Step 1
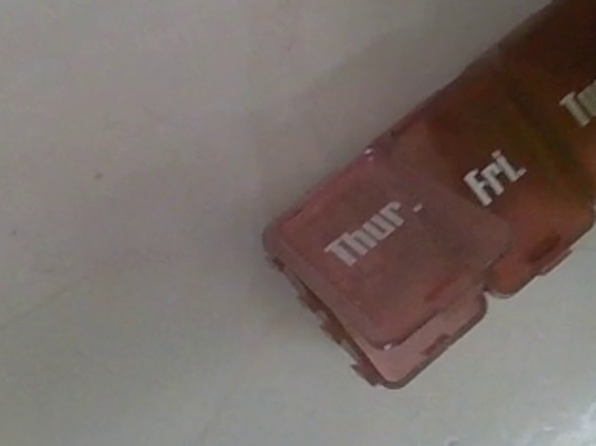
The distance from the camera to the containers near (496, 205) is 149 millimetres.
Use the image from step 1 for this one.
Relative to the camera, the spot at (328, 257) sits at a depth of 145 millimetres.
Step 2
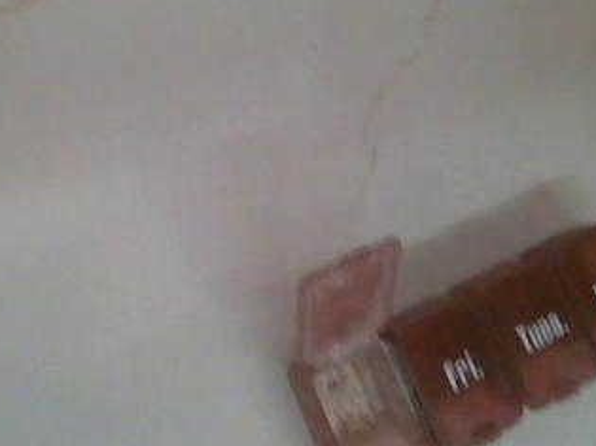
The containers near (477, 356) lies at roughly 216 millimetres from the camera.
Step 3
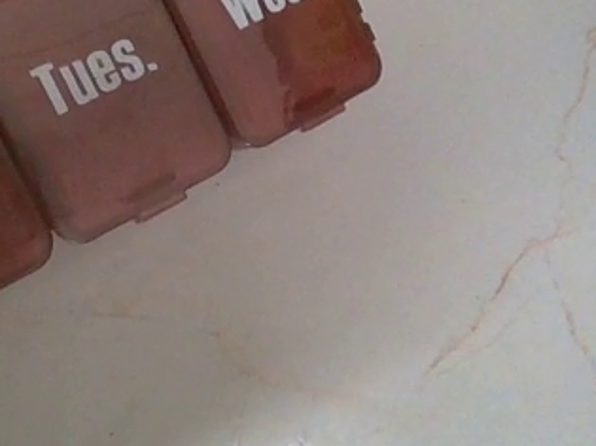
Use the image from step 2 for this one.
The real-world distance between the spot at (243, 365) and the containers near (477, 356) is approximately 66 millimetres.
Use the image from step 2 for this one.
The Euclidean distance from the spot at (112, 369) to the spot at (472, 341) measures 100 millimetres.
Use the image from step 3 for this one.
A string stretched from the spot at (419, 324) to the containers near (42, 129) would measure 83 millimetres.
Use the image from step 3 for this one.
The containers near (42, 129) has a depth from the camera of 93 millimetres.
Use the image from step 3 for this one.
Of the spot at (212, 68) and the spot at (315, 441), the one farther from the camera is the spot at (315, 441).
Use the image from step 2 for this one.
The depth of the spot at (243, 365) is 216 millimetres.
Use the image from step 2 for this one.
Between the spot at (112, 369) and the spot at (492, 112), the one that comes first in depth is the spot at (112, 369).
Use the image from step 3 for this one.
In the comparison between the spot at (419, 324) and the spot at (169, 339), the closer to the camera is the spot at (169, 339).
